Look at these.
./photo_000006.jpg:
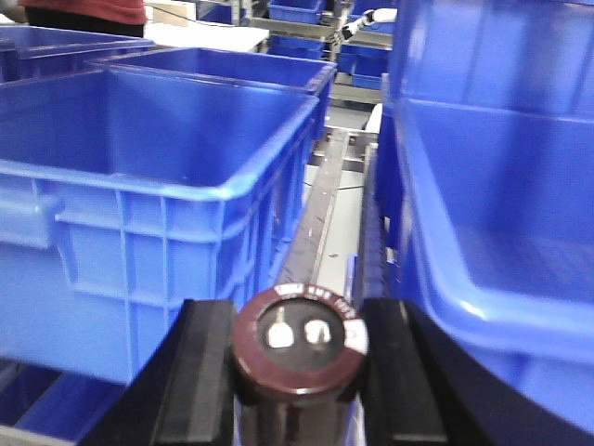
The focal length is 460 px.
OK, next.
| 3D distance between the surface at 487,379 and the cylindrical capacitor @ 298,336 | 3.5 centimetres |
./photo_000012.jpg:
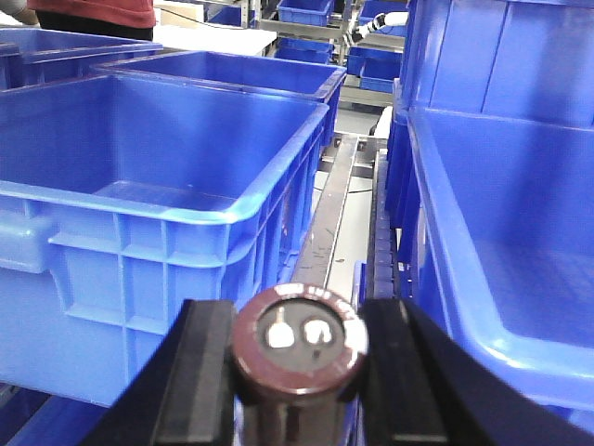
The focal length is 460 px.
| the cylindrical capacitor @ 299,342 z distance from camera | 9.2 centimetres |
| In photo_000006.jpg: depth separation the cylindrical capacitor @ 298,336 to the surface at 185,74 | 55.9 centimetres |
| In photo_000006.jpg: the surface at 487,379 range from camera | 7.8 centimetres |
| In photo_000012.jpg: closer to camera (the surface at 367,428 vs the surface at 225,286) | the surface at 367,428 |
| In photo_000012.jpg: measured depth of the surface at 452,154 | 60.2 centimetres |
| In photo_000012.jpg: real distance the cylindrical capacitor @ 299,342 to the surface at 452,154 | 55.6 centimetres |
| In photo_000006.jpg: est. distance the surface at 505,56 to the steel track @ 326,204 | 29.6 centimetres |
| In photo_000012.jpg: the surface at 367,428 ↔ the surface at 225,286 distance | 19.7 centimetres |
